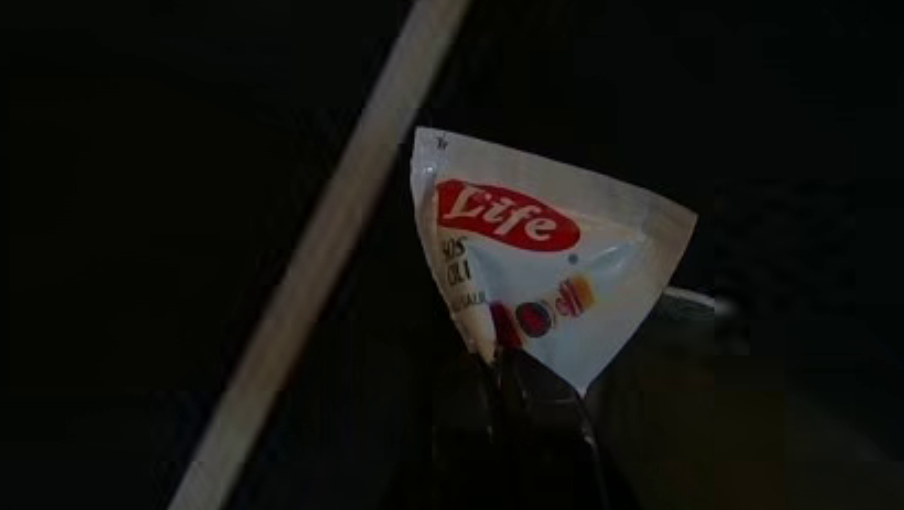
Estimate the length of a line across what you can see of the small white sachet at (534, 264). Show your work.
Actual size ≈ 3.3 cm
Opposite edges: (417, 223), (654, 306)
Size in pixels = √((654 − 417)² + (306 − 223)²) = 251 px
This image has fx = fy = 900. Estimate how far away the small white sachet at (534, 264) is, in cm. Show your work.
Depth = focal length × actual size / size in pixels = 900 × 3.3 / 251 = 11.8 cm
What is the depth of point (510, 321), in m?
0.112
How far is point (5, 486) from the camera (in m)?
0.524
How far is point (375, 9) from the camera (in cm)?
55.4
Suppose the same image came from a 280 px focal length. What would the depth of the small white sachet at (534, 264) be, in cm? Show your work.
Depth = focal length × actual size / size in pixels = 280 × 3.3 / 251 = 3.7 cm
